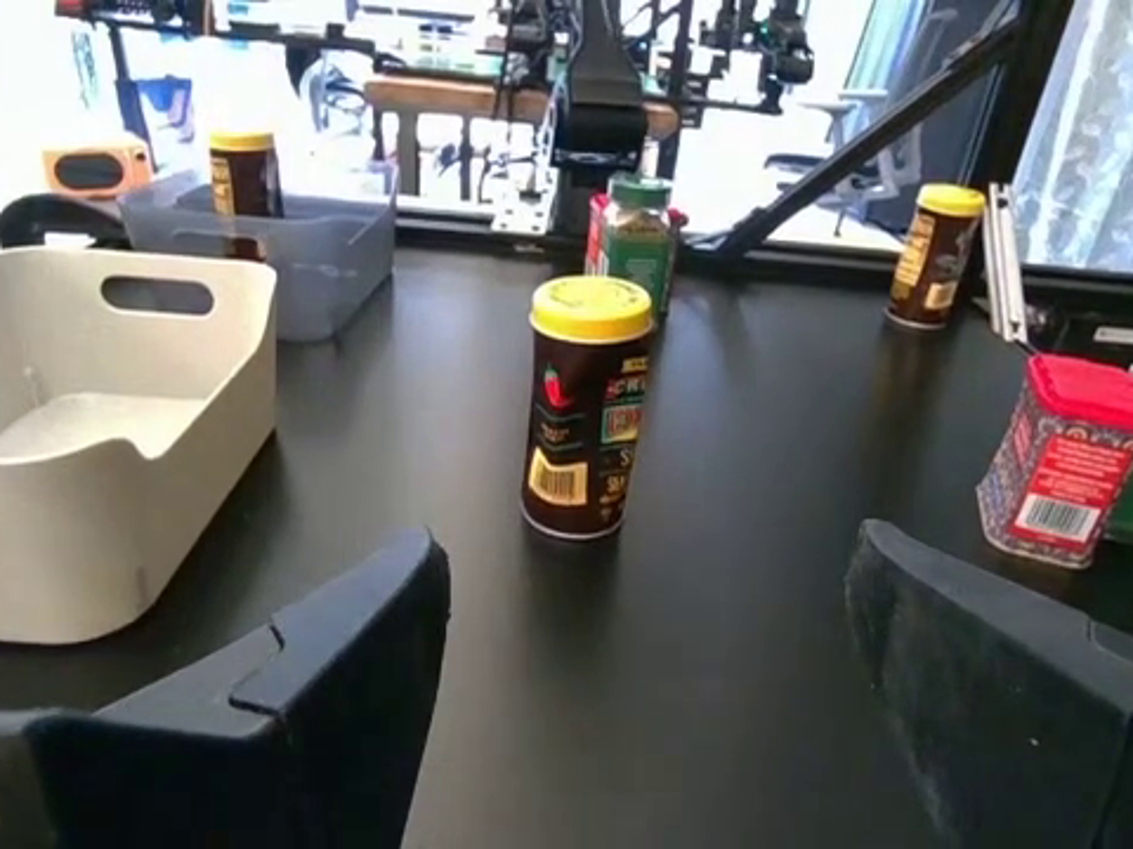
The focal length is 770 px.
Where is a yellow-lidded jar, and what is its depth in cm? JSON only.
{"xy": [593, 310], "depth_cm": 31.2}
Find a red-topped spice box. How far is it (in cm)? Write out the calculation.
Pixel: (1084, 423)
Opposite edges: (1029, 558), (1105, 367)
Span in pixels = √((1105 − 1029)² + (558 − 367)²) = 206 px
Real span ≈ 9.7 cm
Depth = focal length × real span / span in pixels = 770 × 9.7 / 206 = 36.3 cm
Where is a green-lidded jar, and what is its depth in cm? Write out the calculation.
Pixel: (633, 260)
Opposite edges: (601, 239), (673, 251)
Span in pixels = √((673 − 601)² + (251 − 239)²) = 73 px
Real span ≈ 5.4 cm
Depth = focal length × real span / span in pixels = 770 × 5.4 / 73 = 57.0 cm
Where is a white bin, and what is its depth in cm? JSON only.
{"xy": [46, 420], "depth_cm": 41.1}
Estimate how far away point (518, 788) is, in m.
0.26
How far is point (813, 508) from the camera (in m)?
0.41
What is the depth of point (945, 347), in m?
0.62
